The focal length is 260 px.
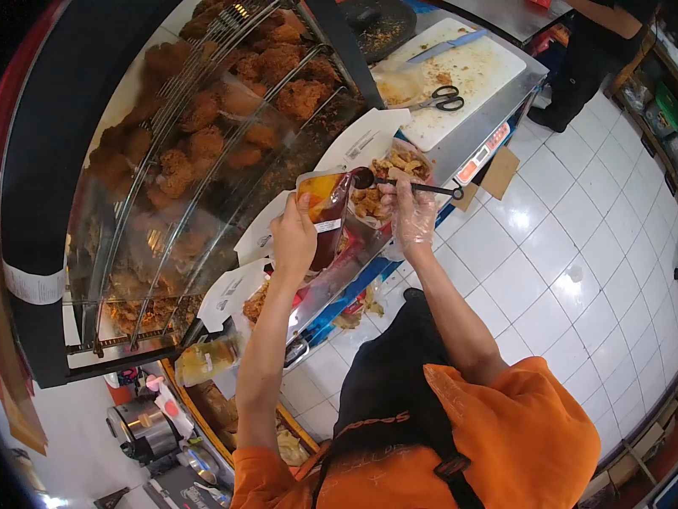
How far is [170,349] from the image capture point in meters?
0.646

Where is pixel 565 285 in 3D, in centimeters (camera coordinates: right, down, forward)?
(127.8, 17.6, 104.3)

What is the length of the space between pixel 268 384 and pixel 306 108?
1.535 feet

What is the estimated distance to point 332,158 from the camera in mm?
465

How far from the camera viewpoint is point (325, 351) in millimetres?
1609

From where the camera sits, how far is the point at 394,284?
1396mm

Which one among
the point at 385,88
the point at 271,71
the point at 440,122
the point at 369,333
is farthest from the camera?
the point at 369,333

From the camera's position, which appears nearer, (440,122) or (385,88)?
(440,122)

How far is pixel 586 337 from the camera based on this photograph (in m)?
0.954

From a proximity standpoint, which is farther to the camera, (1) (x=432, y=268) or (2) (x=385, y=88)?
(2) (x=385, y=88)

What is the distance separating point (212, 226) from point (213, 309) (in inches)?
8.67

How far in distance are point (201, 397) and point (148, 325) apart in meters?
1.216

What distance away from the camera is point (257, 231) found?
20.73 inches

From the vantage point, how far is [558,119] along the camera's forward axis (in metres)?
0.978

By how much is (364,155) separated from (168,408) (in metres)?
1.411

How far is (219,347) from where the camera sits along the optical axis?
69.3 centimetres

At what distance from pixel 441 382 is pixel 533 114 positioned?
1.774m

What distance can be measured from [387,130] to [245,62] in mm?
314

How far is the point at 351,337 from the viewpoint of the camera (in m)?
1.595

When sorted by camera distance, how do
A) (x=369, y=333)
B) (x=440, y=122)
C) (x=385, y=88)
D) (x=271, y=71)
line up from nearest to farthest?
(x=271, y=71) → (x=440, y=122) → (x=385, y=88) → (x=369, y=333)

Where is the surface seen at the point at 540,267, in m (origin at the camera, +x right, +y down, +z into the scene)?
(1.109, 0.069, 1.113)

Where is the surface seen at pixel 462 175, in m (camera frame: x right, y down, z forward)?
(0.419, -0.271, 0.787)
